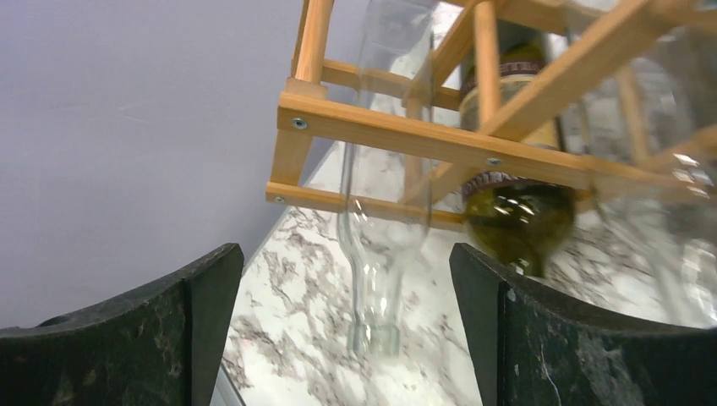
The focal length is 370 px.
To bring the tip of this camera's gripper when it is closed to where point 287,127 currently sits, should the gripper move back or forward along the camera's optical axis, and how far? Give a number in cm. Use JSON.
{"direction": "forward", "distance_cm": 3.1}

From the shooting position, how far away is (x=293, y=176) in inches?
9.90

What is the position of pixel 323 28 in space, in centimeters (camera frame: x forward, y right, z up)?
(19.1, -1.9, 9.3)

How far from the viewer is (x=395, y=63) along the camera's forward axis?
274 mm

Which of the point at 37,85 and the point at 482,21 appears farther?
the point at 37,85

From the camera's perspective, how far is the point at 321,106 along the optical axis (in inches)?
6.63

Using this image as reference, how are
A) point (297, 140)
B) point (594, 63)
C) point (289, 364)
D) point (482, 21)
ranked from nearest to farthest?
point (594, 63)
point (297, 140)
point (482, 21)
point (289, 364)

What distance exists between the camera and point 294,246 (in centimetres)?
45.8

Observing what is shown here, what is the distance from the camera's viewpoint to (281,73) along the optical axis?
0.433 meters

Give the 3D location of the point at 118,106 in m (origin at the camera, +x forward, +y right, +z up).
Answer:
(0.343, -0.228, 0.094)

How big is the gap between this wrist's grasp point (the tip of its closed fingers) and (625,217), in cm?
13.2

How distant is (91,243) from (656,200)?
47.0 centimetres

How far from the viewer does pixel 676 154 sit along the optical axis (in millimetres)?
153

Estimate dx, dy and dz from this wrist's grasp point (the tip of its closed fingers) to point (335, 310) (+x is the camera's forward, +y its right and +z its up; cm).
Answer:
(24.6, -2.2, -9.5)

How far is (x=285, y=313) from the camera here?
1.402 feet

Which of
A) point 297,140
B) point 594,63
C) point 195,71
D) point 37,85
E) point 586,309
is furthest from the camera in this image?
point 195,71

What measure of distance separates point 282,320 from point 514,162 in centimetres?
32.7

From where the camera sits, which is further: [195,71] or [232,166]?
[232,166]

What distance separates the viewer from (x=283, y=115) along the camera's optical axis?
172 millimetres

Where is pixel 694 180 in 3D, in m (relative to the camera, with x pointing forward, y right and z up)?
(0.144, 0.133, 0.010)

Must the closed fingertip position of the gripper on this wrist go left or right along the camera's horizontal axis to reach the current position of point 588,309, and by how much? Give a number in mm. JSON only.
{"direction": "right", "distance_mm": 56}

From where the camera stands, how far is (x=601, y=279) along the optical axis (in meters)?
0.283

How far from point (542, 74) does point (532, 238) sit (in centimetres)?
11.4

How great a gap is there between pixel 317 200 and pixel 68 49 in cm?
24.9

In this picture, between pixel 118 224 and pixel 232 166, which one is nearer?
pixel 118 224

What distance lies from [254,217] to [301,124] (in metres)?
0.351

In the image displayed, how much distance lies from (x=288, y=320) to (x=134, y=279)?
192mm
